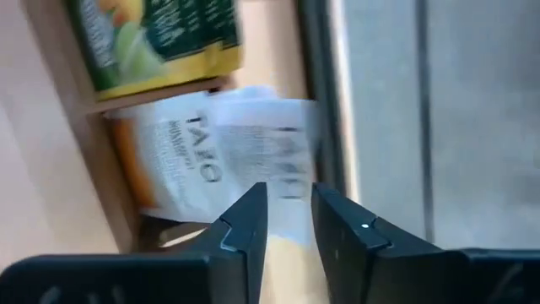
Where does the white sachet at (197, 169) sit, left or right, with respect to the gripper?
Left.
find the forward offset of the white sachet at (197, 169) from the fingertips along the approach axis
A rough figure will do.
Approximately 1 inch.
